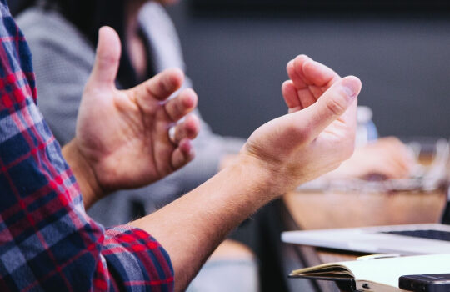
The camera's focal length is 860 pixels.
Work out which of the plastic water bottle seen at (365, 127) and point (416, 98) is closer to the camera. the plastic water bottle seen at (365, 127)
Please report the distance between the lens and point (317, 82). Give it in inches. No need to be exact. 40in
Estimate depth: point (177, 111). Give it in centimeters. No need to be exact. 119cm
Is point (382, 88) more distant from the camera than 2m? yes
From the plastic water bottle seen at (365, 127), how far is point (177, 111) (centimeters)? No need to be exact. 75cm
